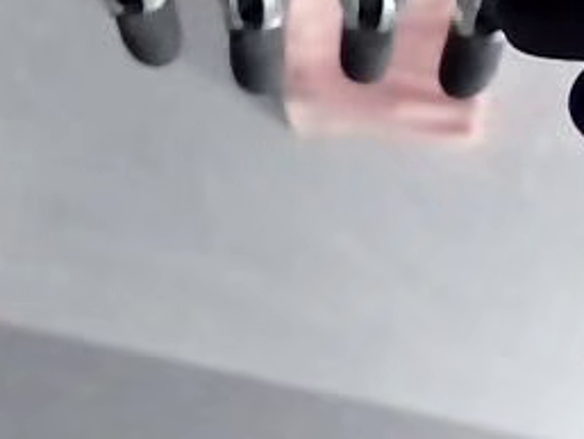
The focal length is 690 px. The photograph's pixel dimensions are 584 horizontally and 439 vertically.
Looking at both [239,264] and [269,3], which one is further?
[239,264]

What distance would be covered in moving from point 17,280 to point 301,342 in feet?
1.895

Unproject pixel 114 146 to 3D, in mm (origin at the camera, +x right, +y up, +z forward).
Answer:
(-315, 132, 1233)

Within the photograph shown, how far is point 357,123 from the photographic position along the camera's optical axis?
3.717 feet

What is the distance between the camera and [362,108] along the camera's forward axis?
3.543 ft

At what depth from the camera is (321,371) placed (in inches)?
53.45

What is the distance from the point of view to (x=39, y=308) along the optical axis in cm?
140.9

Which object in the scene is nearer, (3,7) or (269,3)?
(269,3)

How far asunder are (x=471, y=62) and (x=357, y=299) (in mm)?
1075

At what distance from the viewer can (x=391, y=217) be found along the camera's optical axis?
3.921 ft

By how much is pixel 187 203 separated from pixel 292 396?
0.435 meters

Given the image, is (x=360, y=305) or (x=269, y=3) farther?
(x=360, y=305)

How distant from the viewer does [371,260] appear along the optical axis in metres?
1.238

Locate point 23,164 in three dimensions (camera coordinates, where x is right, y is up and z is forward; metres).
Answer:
(-0.491, 0.102, 1.277)

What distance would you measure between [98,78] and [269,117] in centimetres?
30.1

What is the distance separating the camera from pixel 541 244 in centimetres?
116.3

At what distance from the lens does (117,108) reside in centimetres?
120.0

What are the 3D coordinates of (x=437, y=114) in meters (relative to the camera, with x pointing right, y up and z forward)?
(0.230, 0.166, 1.065)

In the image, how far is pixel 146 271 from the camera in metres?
1.328

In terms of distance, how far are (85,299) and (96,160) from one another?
29.8 centimetres

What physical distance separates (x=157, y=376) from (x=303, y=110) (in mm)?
611
